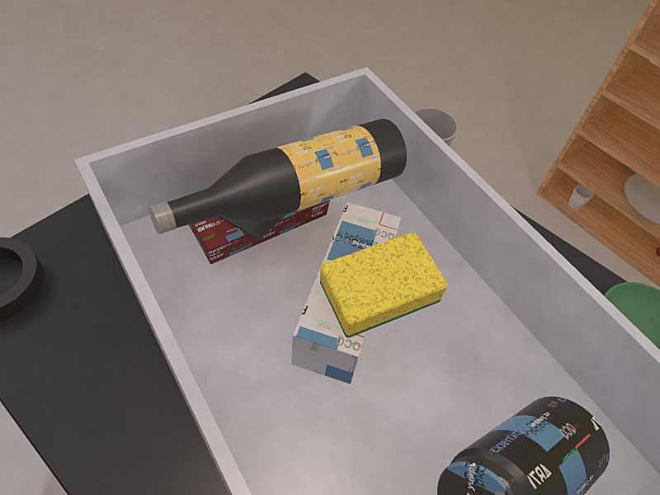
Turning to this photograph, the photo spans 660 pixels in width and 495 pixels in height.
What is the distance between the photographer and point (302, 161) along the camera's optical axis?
1.838ft

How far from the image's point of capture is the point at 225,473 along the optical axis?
15.51 inches

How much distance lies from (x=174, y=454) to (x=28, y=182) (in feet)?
5.766

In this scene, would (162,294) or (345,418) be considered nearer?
(345,418)

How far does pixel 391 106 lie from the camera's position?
68.6cm

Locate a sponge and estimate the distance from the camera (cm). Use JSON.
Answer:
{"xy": [381, 284], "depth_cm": 51.1}

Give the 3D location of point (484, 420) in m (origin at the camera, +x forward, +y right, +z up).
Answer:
(0.555, 0.167, -0.187)

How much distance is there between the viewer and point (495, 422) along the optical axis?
554 mm

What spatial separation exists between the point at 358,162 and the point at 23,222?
64.69 inches

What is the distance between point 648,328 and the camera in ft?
2.097

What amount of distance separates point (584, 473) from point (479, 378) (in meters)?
0.194

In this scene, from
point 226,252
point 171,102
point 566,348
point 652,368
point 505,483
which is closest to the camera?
point 505,483

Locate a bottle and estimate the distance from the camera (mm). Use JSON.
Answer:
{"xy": [293, 176], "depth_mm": 552}

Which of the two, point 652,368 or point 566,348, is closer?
point 652,368

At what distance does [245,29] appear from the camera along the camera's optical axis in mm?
2619

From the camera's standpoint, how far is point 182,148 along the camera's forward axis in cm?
63.0

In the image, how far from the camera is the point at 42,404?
530 mm

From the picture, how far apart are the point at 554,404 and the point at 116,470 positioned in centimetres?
41.3

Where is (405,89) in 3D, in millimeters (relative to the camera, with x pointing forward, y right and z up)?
(2430, 358, 749)
